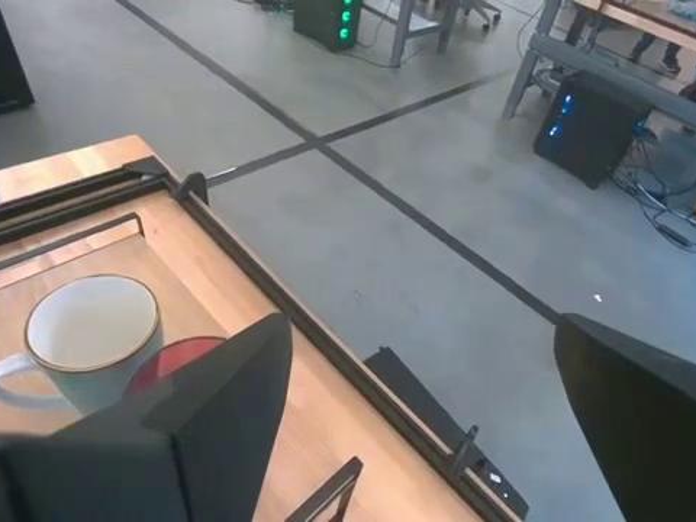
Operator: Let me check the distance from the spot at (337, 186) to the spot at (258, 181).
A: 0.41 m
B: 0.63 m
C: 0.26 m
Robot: A
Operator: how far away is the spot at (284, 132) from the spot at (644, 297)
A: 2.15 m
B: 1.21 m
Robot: A
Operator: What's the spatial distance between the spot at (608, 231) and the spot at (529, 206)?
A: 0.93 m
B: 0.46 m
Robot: B
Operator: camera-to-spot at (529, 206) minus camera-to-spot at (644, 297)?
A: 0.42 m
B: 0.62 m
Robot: A
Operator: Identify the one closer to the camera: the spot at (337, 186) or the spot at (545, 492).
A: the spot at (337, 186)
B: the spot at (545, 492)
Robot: B
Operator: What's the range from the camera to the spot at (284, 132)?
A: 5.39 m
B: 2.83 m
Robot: B
